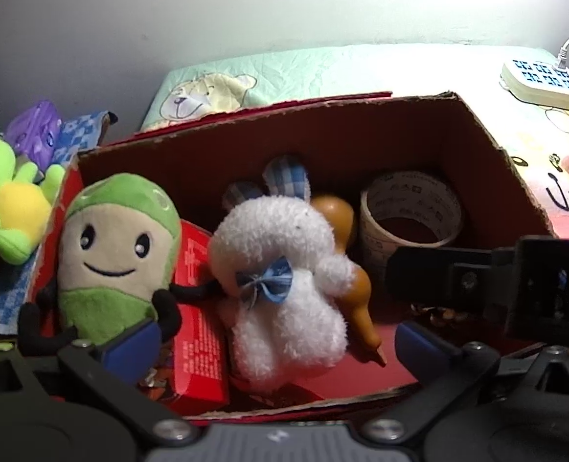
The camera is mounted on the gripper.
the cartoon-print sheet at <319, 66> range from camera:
52.9 centimeters
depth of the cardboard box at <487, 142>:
20.3 centimeters
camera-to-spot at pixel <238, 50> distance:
57.7 centimeters
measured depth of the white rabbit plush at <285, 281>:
19.7 centimeters
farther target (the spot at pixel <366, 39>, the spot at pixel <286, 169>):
the spot at pixel <366, 39>
